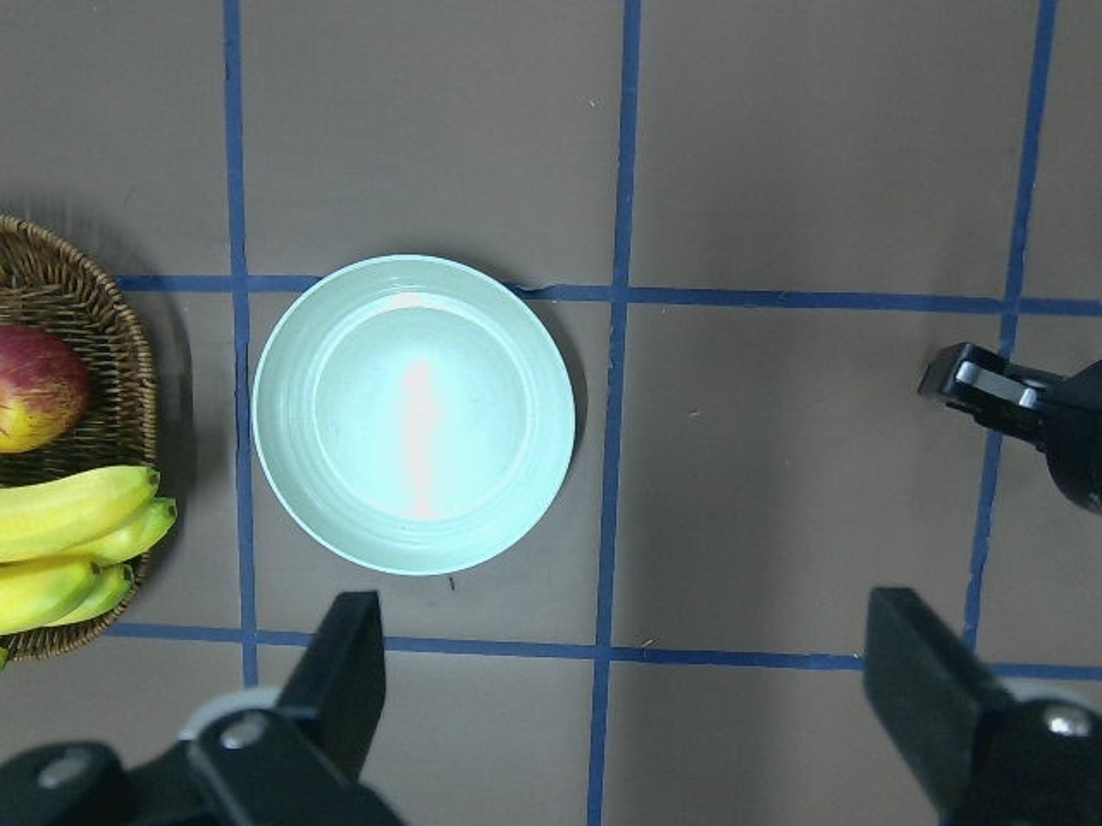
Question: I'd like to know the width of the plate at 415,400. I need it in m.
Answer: 0.200 m

